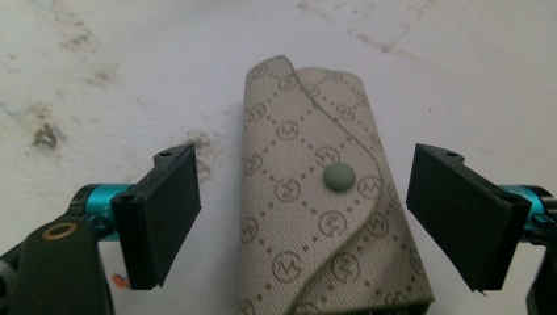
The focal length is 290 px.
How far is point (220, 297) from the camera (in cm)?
10.2
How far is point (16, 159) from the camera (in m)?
0.124
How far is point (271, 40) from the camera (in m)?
0.185
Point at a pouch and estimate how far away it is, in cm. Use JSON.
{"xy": [321, 209], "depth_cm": 9.0}
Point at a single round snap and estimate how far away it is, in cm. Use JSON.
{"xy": [339, 177], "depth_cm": 9.3}
